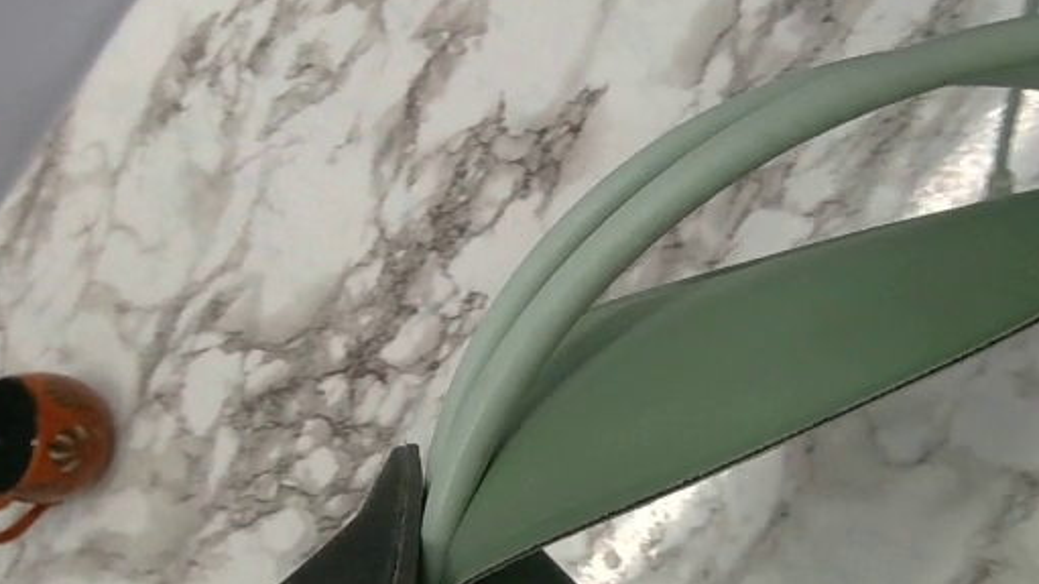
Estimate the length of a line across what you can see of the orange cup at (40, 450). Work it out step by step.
True span ≈ 8.6 cm
Endpoints: (31, 375), (47, 509)
Span in the image = √((47 − 31)² + (509 − 375)²) = 135 px
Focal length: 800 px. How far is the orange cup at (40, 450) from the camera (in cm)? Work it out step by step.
Distance = focal length × true span / span in the image = 800 × 8.6 / 135 = 51.0 cm
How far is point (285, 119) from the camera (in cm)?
48.7
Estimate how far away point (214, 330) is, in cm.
49.5
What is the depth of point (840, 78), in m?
0.10
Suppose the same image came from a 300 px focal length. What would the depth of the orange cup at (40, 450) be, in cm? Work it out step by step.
Distance = focal length × true span / span in the image = 300 × 8.6 / 135 = 19.1 cm
